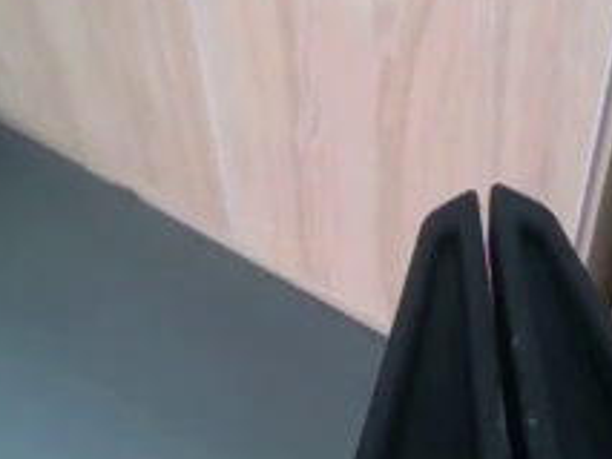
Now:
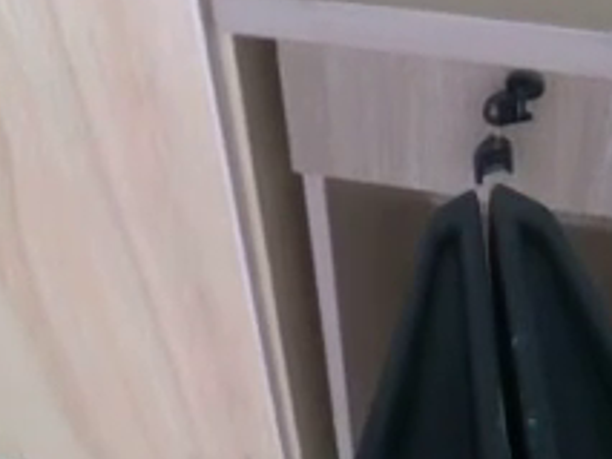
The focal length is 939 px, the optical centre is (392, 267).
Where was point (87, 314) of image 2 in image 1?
[438, 156]
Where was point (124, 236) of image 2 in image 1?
[500, 89]
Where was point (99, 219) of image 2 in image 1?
[484, 68]
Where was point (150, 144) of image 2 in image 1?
[557, 7]
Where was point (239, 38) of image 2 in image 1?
out of view
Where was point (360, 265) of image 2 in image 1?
out of view
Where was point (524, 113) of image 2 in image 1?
out of view
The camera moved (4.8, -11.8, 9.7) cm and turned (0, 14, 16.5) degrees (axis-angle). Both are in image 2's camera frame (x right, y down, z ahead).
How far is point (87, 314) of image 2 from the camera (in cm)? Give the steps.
Match in image 1: (438, 156)
Lens distortion: small
Corrected for the turn = (438, 156) rotated by (0, -14, -16.5) degrees = (175, 178)
Disparity in y = 178 - 314 = -136 px
Pixels from centre = 178 - 267 = -89 px
Depth = (focal length · move down - pixels from centre · move ahead) / disparity = (939 · (-11.8) - (-89) · 9.7) / (-136) = (-11080.2 - (-863.3)) / (-136) = -10216.9 / (-136) = 75.1 cm
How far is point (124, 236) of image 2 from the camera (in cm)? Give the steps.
Match in image 1: (500, 89)
Lens distortion: small
Corrected for the turn = (500, 89) rotated by (0, -14, -16.5) degrees = (217, 97)
Disparity in y = 97 - 236 = -139 px
Pixels from centre = 97 - 267 = -170 px
Depth = (focal length · move down - pixels from centre · move ahead) / disparity = (939 · (-11.8) - (-170) · 9.7) / (-139) = (-11080.2 - (-1649)) / (-139) = -9431.2 / (-139) = 67.9 cm
